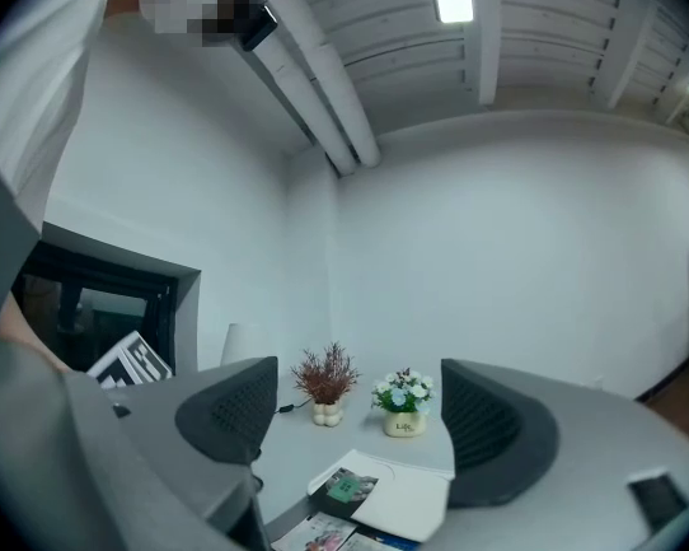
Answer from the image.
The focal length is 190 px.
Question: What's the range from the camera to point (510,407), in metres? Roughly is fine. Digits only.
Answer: 0.04

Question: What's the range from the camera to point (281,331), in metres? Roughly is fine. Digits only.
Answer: 1.22

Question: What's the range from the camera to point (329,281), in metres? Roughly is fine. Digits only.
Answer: 1.18

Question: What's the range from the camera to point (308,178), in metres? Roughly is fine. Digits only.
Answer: 1.43

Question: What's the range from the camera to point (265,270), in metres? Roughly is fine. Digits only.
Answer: 1.17

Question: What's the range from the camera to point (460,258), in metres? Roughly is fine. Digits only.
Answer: 1.06

